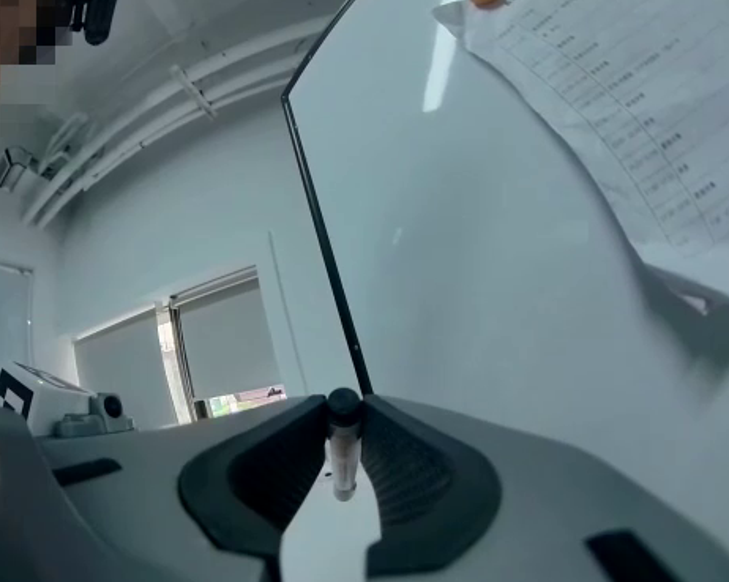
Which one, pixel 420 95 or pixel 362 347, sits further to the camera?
pixel 362 347

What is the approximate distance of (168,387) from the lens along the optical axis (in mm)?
1186

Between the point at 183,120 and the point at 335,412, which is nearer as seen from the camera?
the point at 335,412

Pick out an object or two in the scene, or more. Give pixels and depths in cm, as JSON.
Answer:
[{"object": "white marker", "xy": [341, 456], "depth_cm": 10.2}]

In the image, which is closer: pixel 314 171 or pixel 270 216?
pixel 314 171

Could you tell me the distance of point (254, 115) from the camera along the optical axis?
126.4cm

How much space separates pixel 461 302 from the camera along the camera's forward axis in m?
0.189

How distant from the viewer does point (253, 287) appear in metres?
1.257

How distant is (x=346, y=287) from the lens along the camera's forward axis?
28.5 cm

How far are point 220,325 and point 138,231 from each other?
3.167 feet

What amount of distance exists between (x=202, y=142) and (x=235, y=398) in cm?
171.0

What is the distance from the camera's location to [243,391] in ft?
3.942

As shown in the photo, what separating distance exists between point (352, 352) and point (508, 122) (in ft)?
0.900

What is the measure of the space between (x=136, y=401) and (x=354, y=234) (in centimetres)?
202.9

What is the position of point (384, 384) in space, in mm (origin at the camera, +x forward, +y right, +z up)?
(257, 23, -103)

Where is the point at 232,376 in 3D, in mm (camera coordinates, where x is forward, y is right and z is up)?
(1210, -747, -499)

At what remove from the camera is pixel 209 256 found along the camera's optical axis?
3.853 ft

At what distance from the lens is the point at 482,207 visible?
16.7 centimetres
